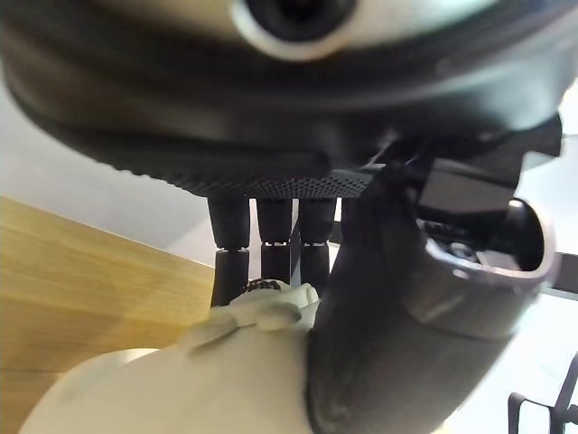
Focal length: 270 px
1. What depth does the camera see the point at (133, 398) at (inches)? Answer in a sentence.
The camera's distance to the point at (133, 398) comes out to 3.1 inches.
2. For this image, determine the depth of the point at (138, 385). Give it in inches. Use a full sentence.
From the lens, the point at (138, 385) is about 3.2 inches away.
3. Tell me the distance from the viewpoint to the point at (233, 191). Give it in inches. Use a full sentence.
Relative to the camera, the point at (233, 191) sits at a depth of 3.5 inches.
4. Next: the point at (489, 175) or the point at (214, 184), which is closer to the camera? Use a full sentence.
Between the point at (214, 184) and the point at (489, 175), the nearer to the camera turns out to be the point at (489, 175).
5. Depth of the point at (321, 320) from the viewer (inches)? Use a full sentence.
From where the picture was taken, the point at (321, 320) is about 2.9 inches away.
